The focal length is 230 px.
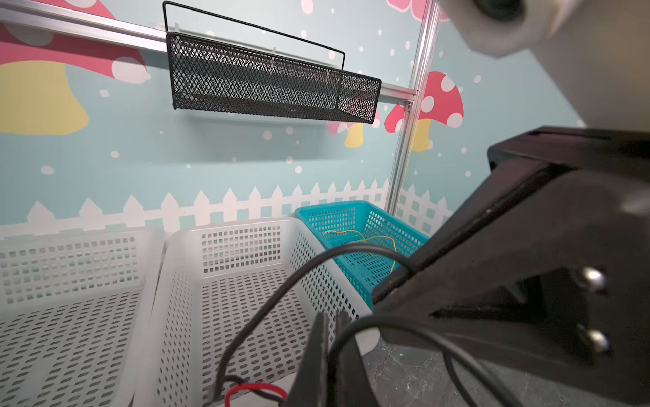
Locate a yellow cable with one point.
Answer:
(366,240)

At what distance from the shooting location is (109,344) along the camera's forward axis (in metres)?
0.337

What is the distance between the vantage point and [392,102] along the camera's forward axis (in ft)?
2.489

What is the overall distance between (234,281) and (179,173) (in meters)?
0.243

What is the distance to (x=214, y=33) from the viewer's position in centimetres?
44.4

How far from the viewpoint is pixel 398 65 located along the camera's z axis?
0.711 m

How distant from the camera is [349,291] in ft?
1.179

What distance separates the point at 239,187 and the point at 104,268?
0.279m

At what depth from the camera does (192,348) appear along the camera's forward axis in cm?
33.7

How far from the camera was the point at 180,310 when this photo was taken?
13.42 inches

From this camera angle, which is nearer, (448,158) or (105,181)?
(105,181)

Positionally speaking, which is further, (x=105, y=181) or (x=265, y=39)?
(x=265, y=39)

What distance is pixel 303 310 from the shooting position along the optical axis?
0.440 metres

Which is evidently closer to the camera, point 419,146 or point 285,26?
point 285,26

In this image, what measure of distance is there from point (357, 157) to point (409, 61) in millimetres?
329

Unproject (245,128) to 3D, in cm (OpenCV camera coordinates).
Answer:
(-19.1, -14.9, 52.9)

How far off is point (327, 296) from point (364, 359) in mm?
107

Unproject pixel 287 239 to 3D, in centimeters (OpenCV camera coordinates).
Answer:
(-10.0, 9.6, 55.5)

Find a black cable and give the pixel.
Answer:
(281,292)
